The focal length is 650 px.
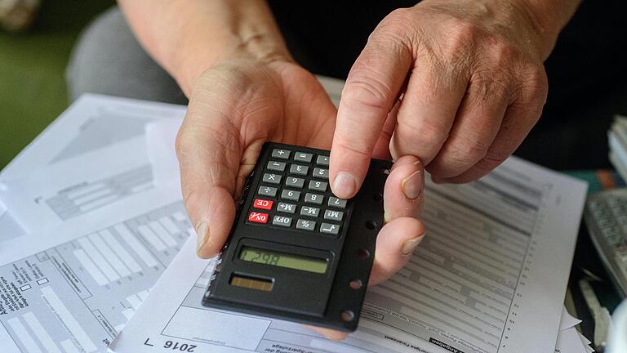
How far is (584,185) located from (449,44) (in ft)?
0.97

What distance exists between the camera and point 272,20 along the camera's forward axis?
760 mm

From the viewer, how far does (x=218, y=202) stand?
49 cm

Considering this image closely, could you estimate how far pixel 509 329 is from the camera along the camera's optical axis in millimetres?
512

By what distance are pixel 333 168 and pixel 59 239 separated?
261mm

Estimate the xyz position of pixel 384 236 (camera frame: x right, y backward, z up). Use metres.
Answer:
(0.05, -0.46, -0.04)

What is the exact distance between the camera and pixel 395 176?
0.47 meters

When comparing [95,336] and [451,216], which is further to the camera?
[451,216]

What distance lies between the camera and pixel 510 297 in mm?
545

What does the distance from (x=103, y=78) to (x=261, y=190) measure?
0.44m

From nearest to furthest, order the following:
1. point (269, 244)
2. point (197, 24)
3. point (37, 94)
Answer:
point (269, 244), point (197, 24), point (37, 94)

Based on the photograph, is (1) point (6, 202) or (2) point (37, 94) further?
(2) point (37, 94)

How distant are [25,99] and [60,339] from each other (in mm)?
884

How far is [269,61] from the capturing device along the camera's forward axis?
2.18 feet

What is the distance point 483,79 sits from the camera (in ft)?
1.65

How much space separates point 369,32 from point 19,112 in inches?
28.5

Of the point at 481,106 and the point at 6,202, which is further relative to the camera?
the point at 6,202

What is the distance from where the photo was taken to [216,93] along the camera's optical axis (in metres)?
0.59

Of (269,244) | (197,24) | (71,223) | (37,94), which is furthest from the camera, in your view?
(37,94)

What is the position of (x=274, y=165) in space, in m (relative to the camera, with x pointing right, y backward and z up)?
(-0.03, -0.54, 0.01)

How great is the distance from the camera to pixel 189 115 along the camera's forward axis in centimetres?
57

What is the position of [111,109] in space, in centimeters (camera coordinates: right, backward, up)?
(-24, -77, 8)

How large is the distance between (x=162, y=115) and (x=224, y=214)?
30 cm
